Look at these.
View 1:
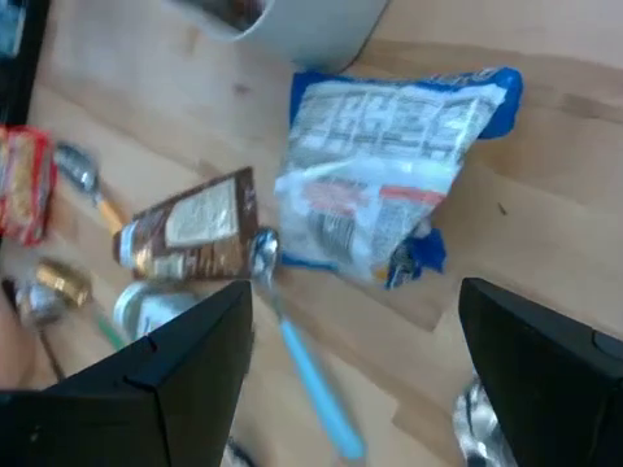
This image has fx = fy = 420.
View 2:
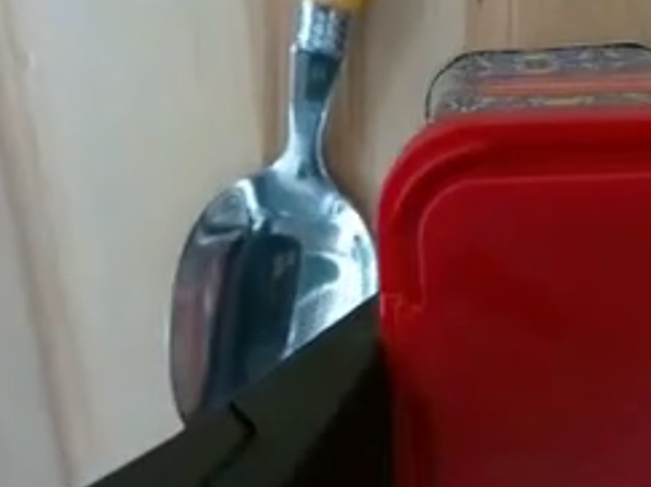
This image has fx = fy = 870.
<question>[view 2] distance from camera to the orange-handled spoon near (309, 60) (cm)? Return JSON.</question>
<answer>{"answer_cm": 17.0}</answer>
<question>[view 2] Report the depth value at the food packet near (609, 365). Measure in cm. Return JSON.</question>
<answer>{"answer_cm": 8.0}</answer>
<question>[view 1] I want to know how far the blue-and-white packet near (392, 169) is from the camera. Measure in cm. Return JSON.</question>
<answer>{"answer_cm": 17.3}</answer>
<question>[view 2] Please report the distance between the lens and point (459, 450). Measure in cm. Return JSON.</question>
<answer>{"answer_cm": 8.6}</answer>
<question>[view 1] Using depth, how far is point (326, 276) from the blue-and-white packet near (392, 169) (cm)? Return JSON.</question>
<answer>{"answer_cm": 10.8}</answer>
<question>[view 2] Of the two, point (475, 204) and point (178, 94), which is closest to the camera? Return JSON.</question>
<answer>{"answer": "point (475, 204)"}</answer>
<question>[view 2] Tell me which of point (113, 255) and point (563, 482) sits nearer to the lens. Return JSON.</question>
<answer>{"answer": "point (563, 482)"}</answer>
